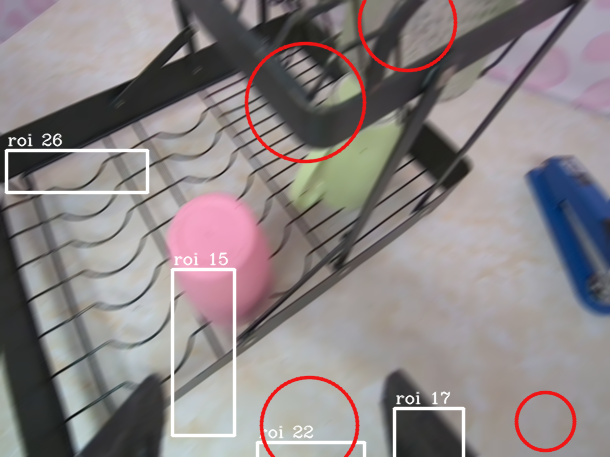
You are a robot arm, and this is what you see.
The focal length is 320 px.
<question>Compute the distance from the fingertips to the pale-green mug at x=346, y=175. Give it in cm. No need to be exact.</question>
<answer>22 centimeters.</answer>
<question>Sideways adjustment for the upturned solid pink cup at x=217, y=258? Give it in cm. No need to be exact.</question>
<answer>Left: 3 centimeters.</answer>
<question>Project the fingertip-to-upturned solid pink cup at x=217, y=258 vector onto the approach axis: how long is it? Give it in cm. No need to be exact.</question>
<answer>11 centimeters.</answer>
